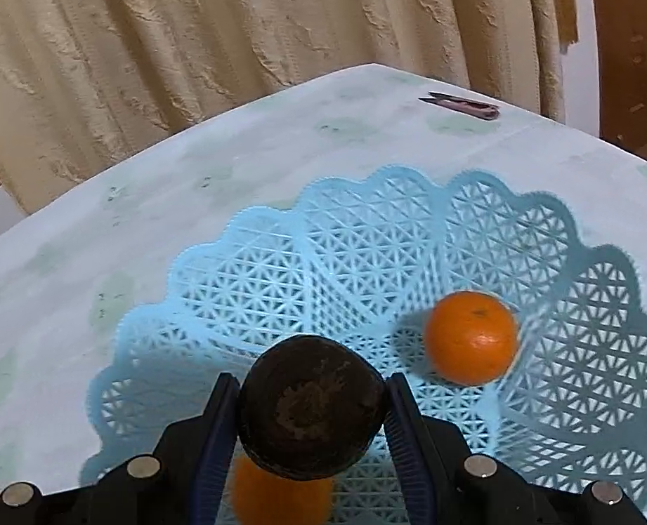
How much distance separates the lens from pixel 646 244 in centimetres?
19.7

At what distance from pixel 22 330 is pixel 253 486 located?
1.026ft

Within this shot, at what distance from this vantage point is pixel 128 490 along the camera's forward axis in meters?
0.067

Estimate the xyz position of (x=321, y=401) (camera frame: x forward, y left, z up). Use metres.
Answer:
(0.106, 0.000, -0.035)

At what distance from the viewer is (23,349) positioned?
0.296m

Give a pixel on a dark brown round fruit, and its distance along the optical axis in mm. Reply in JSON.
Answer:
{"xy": [310, 415], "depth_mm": 105}

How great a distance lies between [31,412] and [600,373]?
0.327 metres

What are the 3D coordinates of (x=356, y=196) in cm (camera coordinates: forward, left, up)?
(22.0, -1.7, 3.4)

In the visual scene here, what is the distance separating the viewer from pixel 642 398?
0.330ft

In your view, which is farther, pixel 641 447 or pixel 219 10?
pixel 219 10

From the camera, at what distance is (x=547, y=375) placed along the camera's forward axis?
0.491 ft

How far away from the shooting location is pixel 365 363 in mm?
115

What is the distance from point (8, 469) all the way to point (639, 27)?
198.7 centimetres

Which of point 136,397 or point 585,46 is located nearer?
point 136,397

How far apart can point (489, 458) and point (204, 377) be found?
0.481 ft

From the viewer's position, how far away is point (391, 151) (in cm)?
35.1

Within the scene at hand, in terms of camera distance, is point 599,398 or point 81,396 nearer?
point 599,398

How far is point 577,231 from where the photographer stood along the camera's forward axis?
15.2 cm

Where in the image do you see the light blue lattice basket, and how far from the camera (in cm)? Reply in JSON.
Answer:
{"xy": [586, 309], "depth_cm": 14.5}
